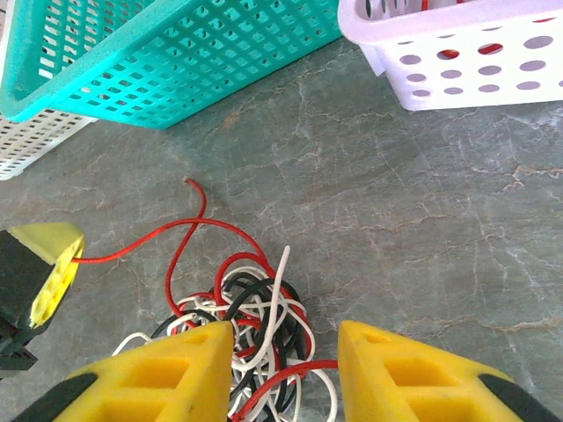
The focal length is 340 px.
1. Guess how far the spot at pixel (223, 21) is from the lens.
18.0 cm
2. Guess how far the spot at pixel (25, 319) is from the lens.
19.2 cm
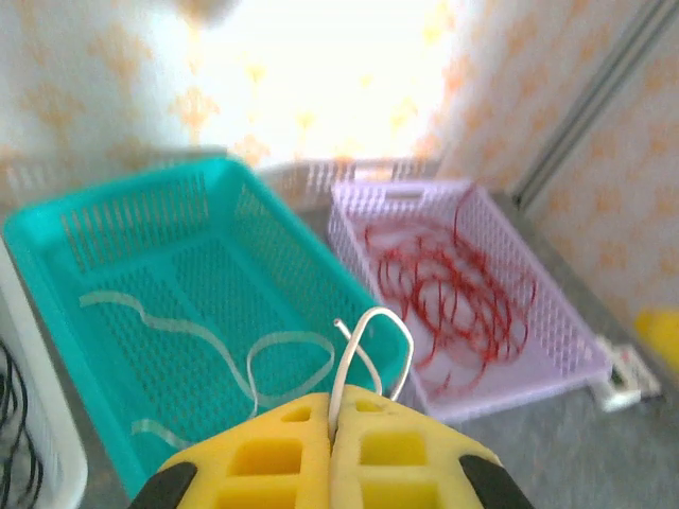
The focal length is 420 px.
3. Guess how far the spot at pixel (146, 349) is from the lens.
44.5 cm
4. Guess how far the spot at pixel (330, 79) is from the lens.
52.3 cm
